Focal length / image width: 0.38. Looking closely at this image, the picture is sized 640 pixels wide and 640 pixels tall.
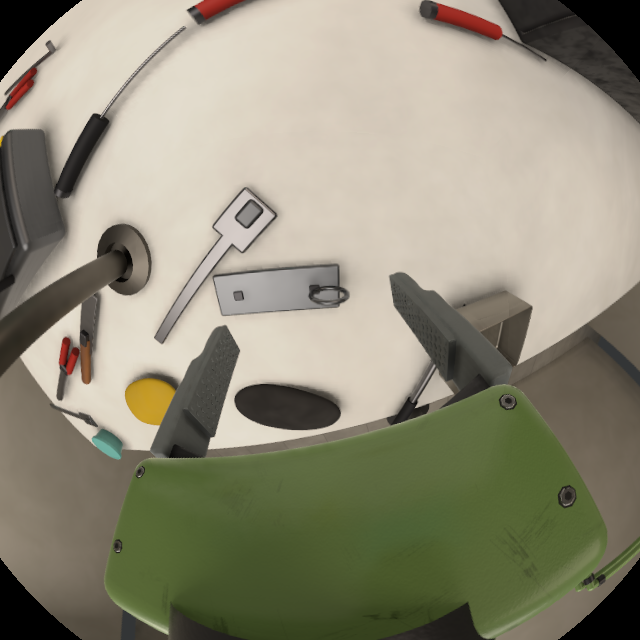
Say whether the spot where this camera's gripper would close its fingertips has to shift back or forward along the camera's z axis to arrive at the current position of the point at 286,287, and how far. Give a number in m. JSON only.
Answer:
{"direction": "forward", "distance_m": 0.127}

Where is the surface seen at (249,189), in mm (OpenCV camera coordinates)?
(-73, -136, 218)

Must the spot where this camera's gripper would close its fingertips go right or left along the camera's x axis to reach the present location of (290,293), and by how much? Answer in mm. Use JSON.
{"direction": "left", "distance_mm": 28}

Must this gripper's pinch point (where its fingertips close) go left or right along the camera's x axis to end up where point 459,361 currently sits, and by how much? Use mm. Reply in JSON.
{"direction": "right", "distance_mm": 58}

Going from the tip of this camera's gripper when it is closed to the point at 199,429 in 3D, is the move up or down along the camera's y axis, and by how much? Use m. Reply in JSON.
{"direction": "down", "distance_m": 0.052}

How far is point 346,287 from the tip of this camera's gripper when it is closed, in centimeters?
15.1

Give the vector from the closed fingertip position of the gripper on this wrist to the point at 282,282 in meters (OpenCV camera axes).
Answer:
(-0.036, -0.040, 0.124)

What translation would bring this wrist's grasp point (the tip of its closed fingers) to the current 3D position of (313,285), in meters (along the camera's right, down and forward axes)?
(-0.001, -0.036, 0.125)

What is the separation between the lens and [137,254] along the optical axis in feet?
0.76

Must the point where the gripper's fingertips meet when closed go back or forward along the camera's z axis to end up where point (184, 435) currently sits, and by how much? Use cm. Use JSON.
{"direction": "back", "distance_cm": 6.6}

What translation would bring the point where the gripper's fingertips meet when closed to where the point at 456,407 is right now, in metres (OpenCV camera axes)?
(0.035, 0.021, -0.103)

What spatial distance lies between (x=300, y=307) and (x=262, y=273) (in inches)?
2.41

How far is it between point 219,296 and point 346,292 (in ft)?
0.49

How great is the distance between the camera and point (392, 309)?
30.7cm

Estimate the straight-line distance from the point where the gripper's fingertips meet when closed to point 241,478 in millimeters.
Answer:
111

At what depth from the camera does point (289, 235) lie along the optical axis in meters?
0.25

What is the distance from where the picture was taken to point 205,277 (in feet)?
0.85

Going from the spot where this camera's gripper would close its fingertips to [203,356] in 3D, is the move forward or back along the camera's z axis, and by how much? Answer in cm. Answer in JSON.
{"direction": "back", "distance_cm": 3.0}

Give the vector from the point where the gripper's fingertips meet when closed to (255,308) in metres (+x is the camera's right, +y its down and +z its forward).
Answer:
(-0.072, -0.011, 0.138)

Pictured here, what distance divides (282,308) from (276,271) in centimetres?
4.7
